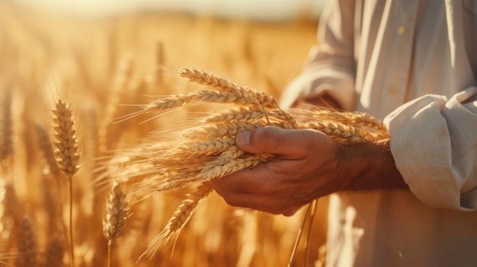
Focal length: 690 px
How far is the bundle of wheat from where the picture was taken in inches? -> 33.0 inches
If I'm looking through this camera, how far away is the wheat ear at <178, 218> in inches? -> 34.3 inches
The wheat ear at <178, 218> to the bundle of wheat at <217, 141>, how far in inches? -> 4.6 inches
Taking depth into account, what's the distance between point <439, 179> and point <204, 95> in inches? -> 13.6 inches
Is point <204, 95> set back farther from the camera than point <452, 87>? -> No
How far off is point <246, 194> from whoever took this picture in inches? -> 35.7 inches
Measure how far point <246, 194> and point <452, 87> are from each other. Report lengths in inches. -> 14.1 inches
